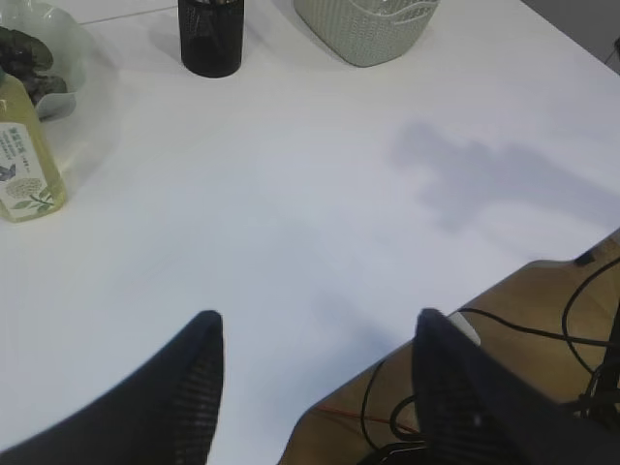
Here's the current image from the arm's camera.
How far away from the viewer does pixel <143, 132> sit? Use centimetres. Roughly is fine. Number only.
55
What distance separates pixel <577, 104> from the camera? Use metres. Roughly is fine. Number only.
0.71
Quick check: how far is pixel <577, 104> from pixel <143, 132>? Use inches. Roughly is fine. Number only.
24
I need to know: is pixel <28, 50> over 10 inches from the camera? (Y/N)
Y
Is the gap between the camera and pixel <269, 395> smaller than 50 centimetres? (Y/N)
Y
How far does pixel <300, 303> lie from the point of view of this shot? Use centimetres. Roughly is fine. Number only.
46
